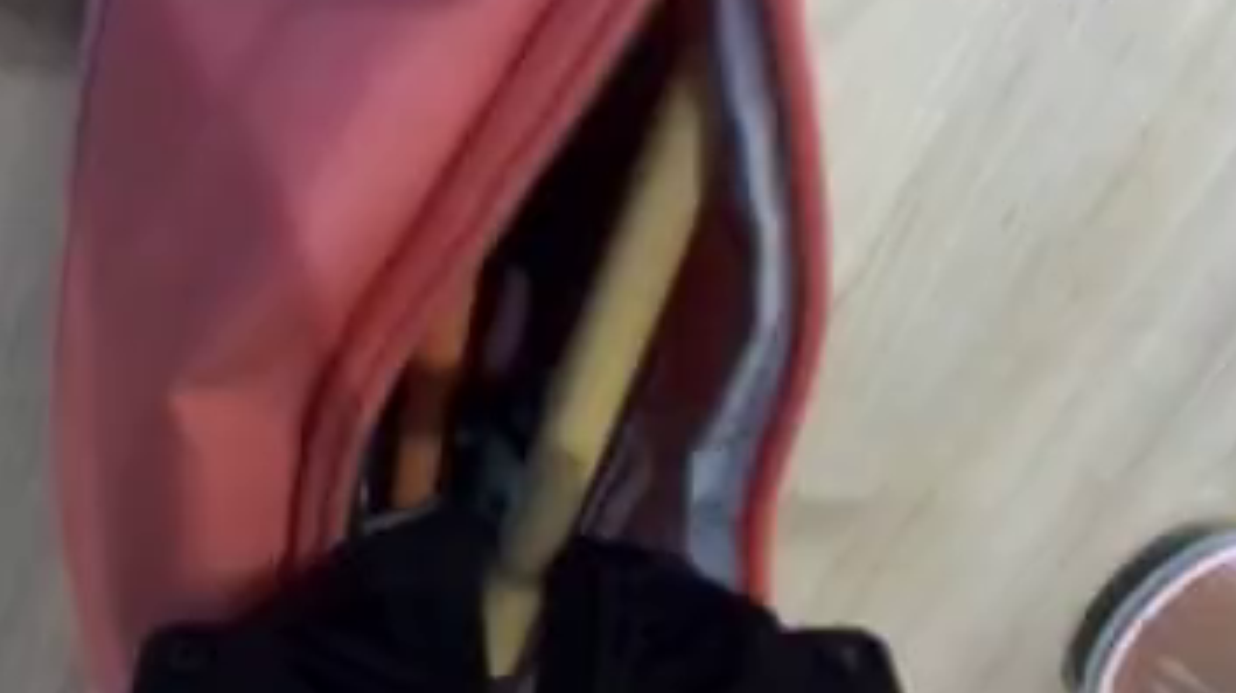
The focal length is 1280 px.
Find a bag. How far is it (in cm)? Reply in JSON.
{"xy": [446, 68], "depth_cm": 16.3}
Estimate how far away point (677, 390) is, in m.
0.194
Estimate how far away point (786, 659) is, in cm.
14.9
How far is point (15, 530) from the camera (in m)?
0.249
